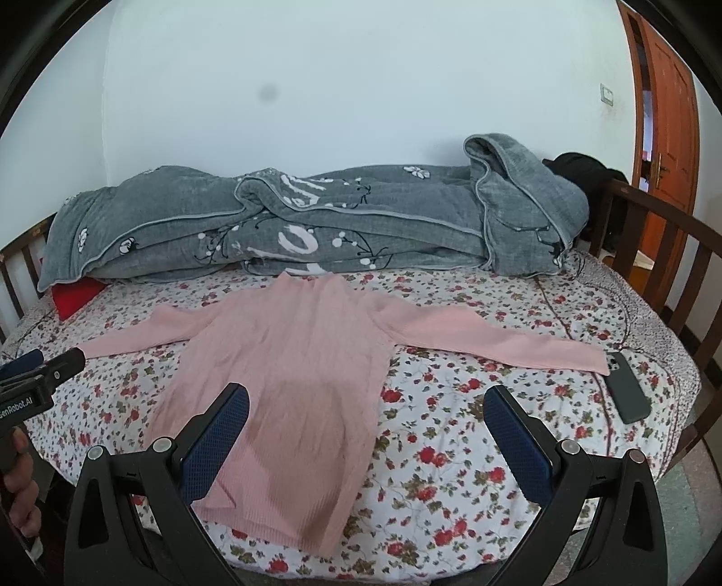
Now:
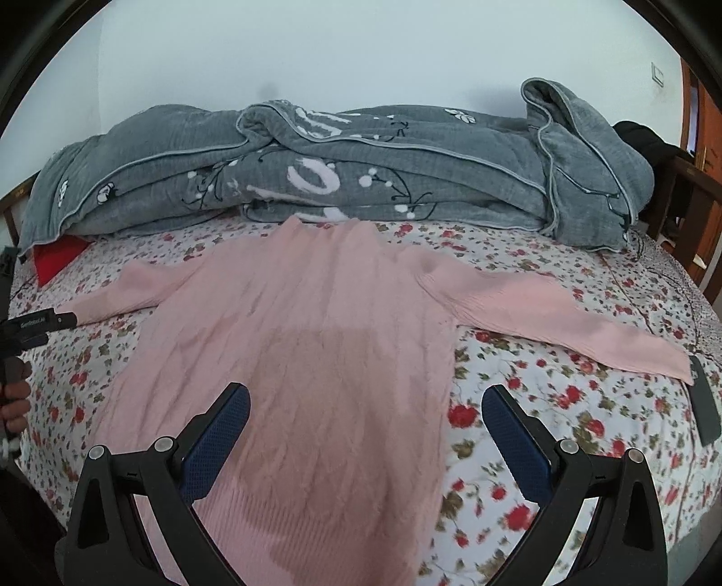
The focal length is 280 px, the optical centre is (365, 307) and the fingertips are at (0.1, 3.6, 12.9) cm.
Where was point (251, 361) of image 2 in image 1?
[264, 374]
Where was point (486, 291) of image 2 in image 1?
[416, 321]
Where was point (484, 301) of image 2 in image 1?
[414, 328]
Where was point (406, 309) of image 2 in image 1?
[361, 336]
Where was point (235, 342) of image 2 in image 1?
[253, 361]
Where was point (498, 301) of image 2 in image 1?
[425, 327]
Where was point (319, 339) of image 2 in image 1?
[306, 359]
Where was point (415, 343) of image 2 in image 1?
[365, 357]
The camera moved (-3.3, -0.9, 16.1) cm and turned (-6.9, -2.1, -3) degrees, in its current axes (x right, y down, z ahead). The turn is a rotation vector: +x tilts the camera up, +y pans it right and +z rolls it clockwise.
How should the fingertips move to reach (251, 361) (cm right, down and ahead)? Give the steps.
Same point in image 1: (264, 374)
Lens distortion: too large to triangulate
Depth by eye ~ 23.2 cm
Right of the camera ~ -10.3 cm
Down from the camera ~ 4.9 cm
From the fingertips = (right, down, depth) - fingertips = (-10.3, 4.9, 23.2) - (0.1, 3.6, 12.9) = (-10.4, 1.3, 10.3) cm
If I closed now, would that point be between the fingertips? no
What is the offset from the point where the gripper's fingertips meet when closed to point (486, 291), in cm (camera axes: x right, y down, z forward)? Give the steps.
Same point in image 1: (416, 321)
Lens distortion: too large to triangulate
Depth by eye ~ 29.0 cm
Right of the camera ~ 13.4 cm
Down from the camera ~ -1.8 cm
From the fingertips = (right, down, depth) - fingertips = (13.4, -1.8, 29.0) - (0.1, 3.6, 12.9) = (13.3, -5.4, 16.1) cm
If I closed now, would that point be between the fingertips? no
